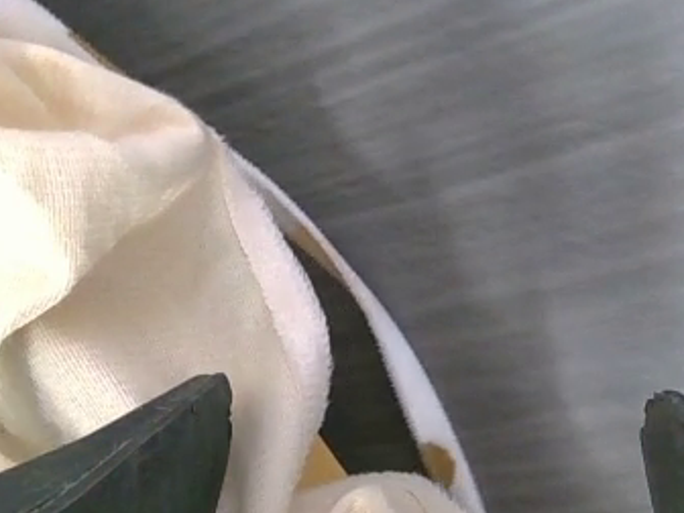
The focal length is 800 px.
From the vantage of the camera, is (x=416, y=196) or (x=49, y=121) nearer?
(x=49, y=121)

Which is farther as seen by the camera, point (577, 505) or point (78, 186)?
point (577, 505)

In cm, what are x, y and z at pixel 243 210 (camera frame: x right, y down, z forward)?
(-1.9, -0.9, 16.0)

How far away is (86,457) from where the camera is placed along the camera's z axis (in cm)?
10.7

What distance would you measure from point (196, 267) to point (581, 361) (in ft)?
0.354

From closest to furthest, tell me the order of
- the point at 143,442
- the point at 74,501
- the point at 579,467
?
1. the point at 74,501
2. the point at 143,442
3. the point at 579,467

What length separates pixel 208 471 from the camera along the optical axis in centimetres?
14.1

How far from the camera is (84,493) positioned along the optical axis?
0.312ft

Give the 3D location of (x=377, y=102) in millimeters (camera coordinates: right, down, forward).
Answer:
(10, -41, 216)

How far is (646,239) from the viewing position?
0.637 ft

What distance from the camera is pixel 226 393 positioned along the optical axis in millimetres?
150

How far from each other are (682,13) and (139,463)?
0.506 feet

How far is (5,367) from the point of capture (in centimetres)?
14.0

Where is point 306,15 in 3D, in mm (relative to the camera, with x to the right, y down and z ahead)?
(-9, -64, 220)

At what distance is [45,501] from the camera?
0.299ft

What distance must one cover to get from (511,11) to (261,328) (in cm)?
10.4

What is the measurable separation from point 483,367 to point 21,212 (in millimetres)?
128

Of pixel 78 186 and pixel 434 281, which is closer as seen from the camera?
pixel 78 186

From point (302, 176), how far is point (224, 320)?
0.275ft

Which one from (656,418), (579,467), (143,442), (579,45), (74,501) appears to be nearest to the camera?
(74,501)

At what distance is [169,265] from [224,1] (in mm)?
104

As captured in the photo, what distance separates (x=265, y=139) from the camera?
0.760 ft

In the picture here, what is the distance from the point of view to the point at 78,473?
0.331 feet
